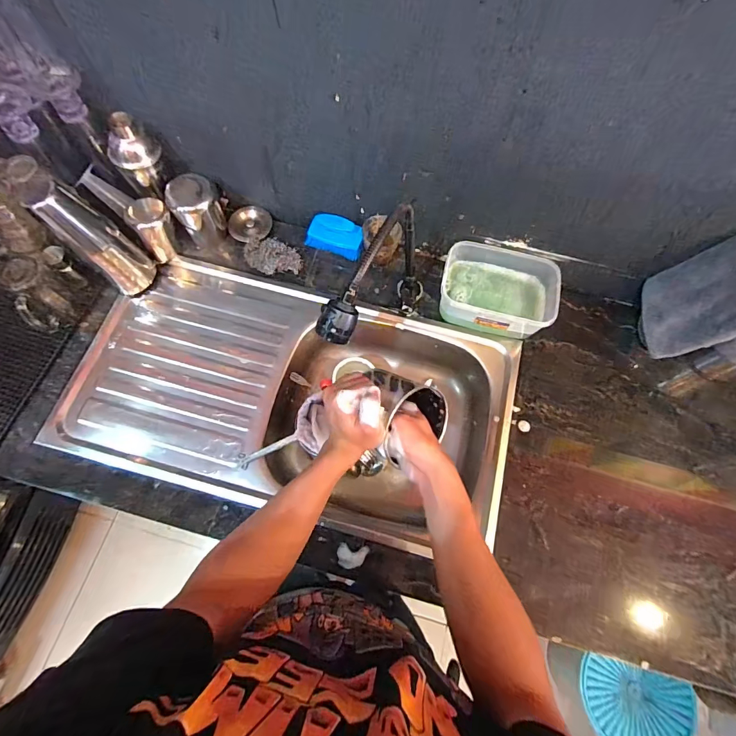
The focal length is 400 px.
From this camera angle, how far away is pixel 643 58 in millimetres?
426

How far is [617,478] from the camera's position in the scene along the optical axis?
64.5 cm

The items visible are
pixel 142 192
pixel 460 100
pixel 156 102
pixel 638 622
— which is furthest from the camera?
pixel 142 192

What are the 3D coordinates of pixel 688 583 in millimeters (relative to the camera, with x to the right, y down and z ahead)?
(477, 321, 592)

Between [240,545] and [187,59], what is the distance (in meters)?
0.67

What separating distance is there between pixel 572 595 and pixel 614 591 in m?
0.07

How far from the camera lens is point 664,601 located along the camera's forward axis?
58.5 centimetres

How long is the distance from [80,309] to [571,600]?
3.159 ft

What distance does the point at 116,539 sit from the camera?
1394 mm

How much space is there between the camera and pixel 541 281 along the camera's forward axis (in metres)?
0.73

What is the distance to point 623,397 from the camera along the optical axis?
0.71 m

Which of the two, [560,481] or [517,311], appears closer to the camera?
[560,481]

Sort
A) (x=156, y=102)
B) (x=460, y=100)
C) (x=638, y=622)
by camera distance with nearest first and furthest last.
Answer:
(x=460, y=100)
(x=638, y=622)
(x=156, y=102)

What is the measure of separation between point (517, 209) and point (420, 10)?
31.2cm

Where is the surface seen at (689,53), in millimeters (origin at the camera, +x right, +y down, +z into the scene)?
(333, -326, 411)

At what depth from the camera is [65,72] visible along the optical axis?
2.014ft

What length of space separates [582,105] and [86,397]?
852mm

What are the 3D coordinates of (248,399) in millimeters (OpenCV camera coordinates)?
(-206, 54, 685)

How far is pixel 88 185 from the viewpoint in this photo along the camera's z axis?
2.397 ft

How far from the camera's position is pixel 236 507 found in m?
0.62

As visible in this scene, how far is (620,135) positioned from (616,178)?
75mm

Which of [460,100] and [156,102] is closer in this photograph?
[460,100]

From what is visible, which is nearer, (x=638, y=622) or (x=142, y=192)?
(x=638, y=622)
